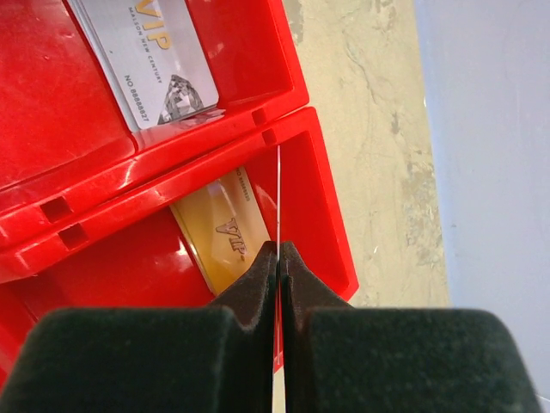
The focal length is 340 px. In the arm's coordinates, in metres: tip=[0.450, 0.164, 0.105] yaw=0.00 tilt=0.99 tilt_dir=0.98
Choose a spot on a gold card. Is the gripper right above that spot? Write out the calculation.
Gold card: at (220, 219)
Going straight down, the gripper lands at: (195, 224)
Gap right in the picture: about 0.017 m
Gap up in the picture: about 0.001 m
Picture right, in the arm's axes = (cos(yaw), sin(yaw)) = (cos(0.00), sin(0.00)) = (1.000, 0.000)
Picture up, in the arm's axes = (-sin(yaw), cos(yaw)) = (0.000, 1.000)
Move = gap right * picture right + gap up * picture up = 0.017 * (1.000, 0.000) + 0.001 * (0.000, 1.000) = (0.017, 0.001) m
Goal = tip + move = (0.450, 0.164) + (0.017, 0.001) = (0.467, 0.165) m
Length of the move = sqrt(0.017^2 + 0.001^2) = 0.017 m
Lined up (within 0.02 m)? 0.017 < 0.02, so yes
